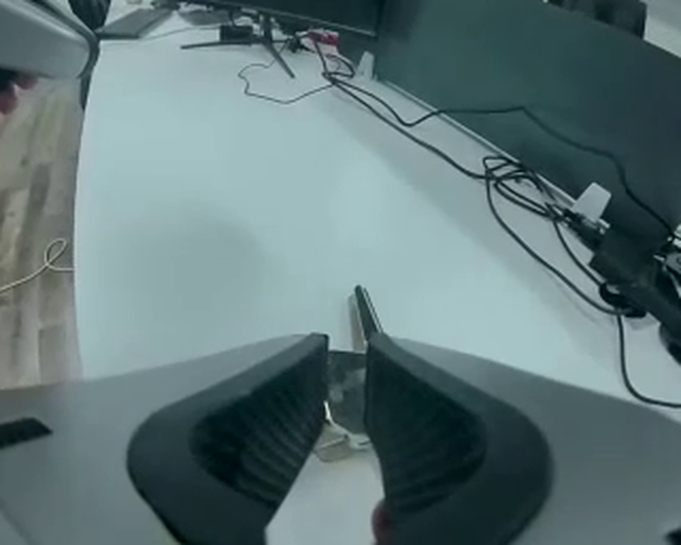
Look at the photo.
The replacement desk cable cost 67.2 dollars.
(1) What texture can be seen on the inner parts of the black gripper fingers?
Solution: They have a ribbed texture made of parallel ridges.
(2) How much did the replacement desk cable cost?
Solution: It cost 67.2 dollars.
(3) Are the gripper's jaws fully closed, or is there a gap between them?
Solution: The jaws are slightly open, with a narrow gap between their tips.
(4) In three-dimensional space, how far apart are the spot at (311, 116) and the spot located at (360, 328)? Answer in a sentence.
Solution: The 3D distance between the spot at (311, 116) and the spot located at (360, 328) comes to 0.366 m.
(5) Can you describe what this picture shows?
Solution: A gripper with black fingers reaches over a white desk, with tangled black cables along a dark divider, a monitor stand at the far end and a wood-look floor to the left.
